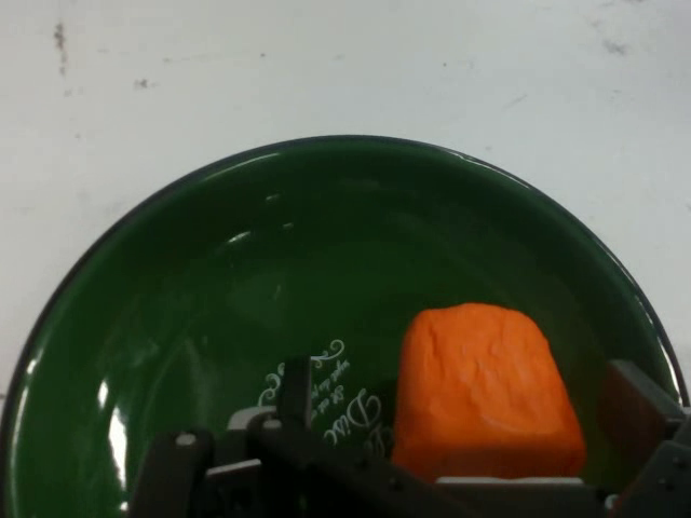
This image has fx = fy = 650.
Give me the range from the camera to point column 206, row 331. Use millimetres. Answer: 245 millimetres
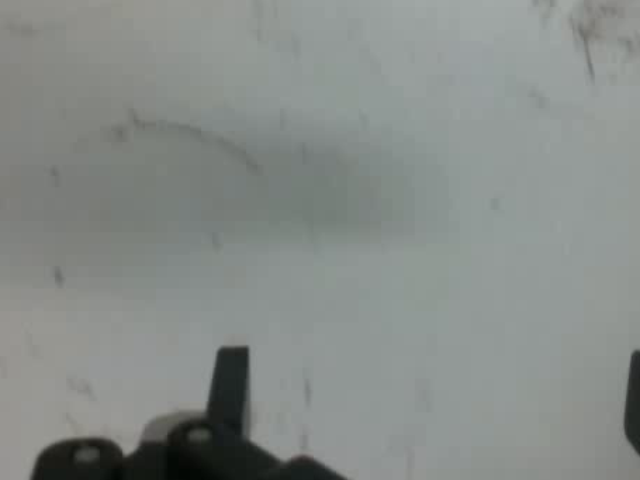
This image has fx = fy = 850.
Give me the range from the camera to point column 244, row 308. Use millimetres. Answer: 294 millimetres
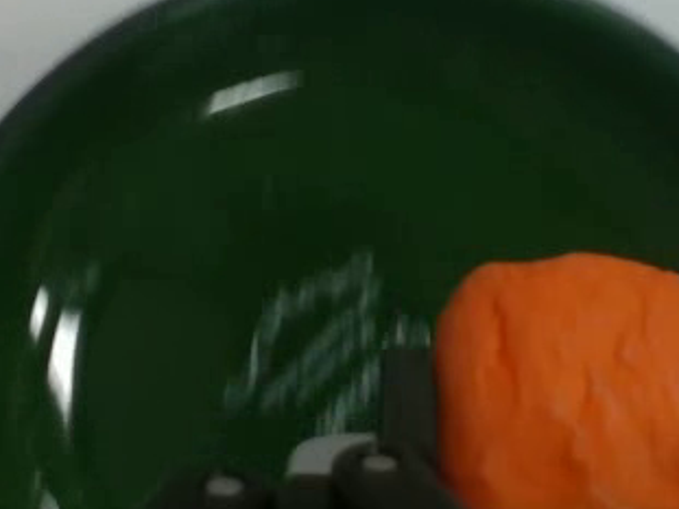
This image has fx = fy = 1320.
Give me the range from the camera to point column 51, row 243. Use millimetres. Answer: 328 millimetres
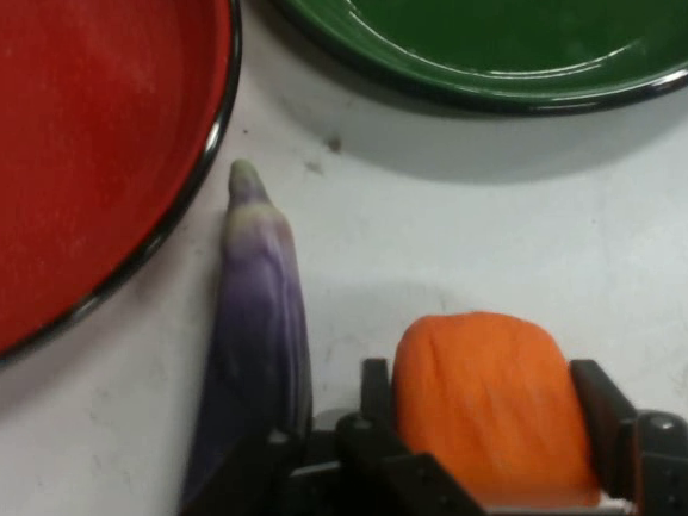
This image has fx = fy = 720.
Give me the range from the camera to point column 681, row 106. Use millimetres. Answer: 251 millimetres
